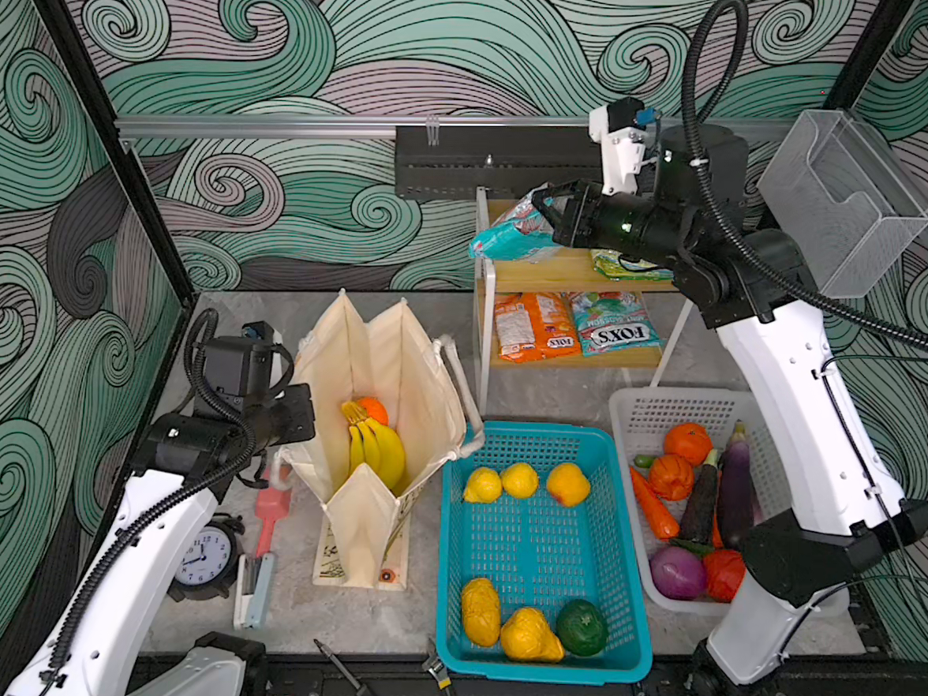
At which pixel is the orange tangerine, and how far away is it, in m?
(372, 407), 0.982 m
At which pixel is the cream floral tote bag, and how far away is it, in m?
(392, 400), 1.043 m
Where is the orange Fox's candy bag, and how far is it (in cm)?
(529, 327), 93.3 cm
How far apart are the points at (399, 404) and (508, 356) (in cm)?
23.8
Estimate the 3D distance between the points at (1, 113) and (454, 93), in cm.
63.7
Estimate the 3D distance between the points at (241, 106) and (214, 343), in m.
0.574
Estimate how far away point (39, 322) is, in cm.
82.0
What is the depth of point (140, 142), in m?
1.005
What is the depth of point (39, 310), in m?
0.822
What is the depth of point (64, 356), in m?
0.878
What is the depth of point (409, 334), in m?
0.820
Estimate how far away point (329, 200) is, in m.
1.112
